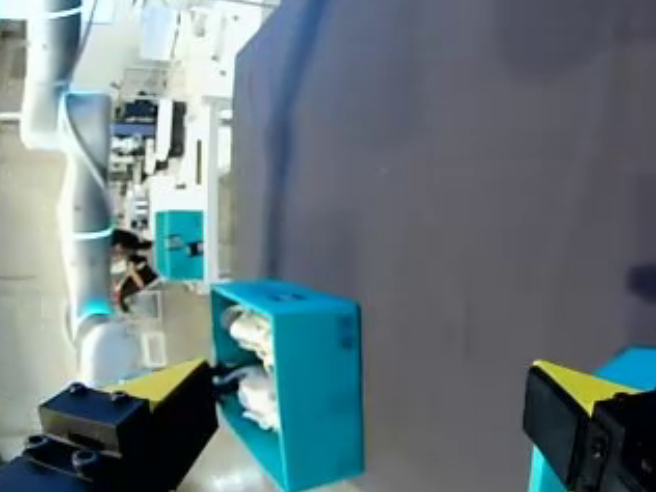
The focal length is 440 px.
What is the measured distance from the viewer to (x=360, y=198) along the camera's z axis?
2.113ft

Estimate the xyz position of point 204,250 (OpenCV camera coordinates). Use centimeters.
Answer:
(-49.4, 2.2, 171.0)

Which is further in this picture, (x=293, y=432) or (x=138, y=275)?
(x=138, y=275)

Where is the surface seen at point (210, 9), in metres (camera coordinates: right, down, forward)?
(-1.184, -2.233, 3.685)

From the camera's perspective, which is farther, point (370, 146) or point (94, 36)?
point (94, 36)

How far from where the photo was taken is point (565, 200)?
0.348 m

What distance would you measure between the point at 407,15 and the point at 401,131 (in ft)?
0.534

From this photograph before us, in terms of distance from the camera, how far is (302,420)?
0.611 m

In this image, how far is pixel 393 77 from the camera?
0.561 meters

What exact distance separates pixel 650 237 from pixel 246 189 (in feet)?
3.167

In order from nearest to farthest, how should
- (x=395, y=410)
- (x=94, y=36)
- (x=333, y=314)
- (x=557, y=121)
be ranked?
1. (x=557, y=121)
2. (x=395, y=410)
3. (x=333, y=314)
4. (x=94, y=36)

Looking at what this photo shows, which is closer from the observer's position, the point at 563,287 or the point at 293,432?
the point at 563,287

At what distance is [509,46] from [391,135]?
0.216 meters

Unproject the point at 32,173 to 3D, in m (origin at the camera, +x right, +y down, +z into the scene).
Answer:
(-5.203, -1.106, 6.332)

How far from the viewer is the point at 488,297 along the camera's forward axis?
43.4cm

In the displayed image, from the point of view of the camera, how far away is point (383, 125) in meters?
0.584

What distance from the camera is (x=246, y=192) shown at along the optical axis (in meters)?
1.113

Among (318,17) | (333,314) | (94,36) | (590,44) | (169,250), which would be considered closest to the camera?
(590,44)

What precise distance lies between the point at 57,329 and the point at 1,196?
251.8cm

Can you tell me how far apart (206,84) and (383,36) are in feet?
12.303

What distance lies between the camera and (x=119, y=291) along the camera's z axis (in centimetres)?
519.8

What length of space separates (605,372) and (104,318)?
739mm

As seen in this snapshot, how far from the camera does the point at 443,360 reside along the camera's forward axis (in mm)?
499
